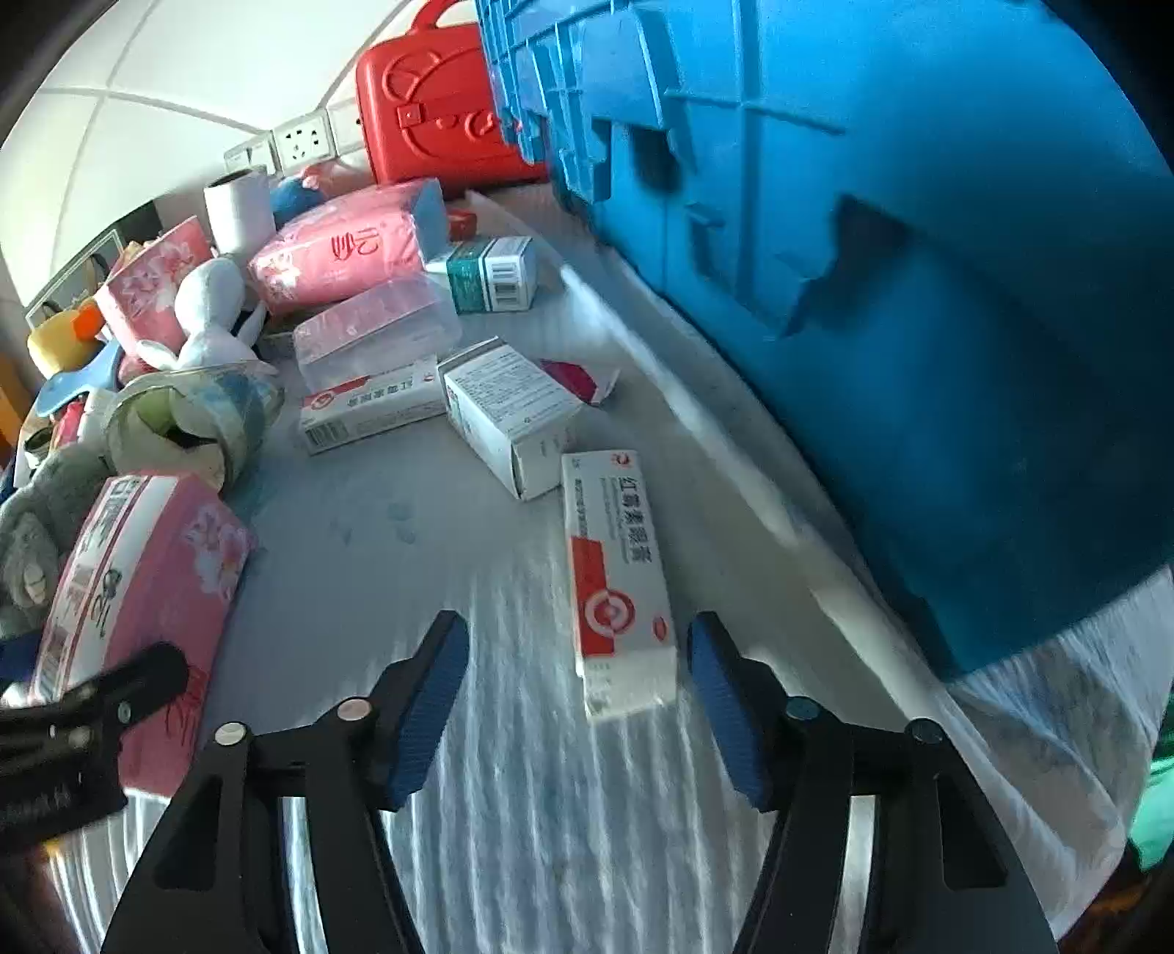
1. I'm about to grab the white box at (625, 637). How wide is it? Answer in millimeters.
About 23 mm
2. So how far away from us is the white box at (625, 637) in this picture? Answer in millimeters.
About 102 mm
